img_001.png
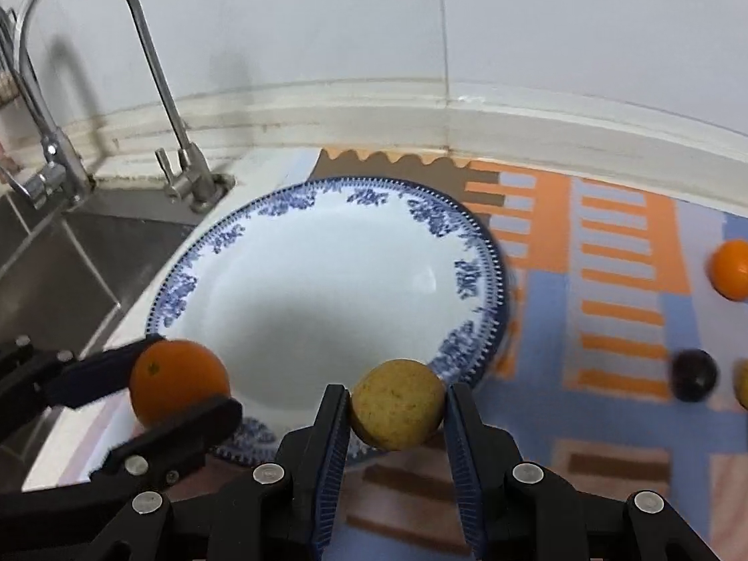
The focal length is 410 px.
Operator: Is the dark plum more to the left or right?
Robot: right
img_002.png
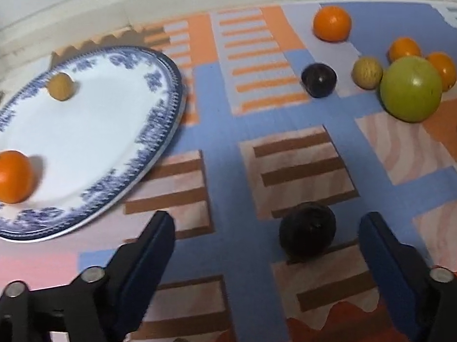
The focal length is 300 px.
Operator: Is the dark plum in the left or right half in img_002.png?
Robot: right
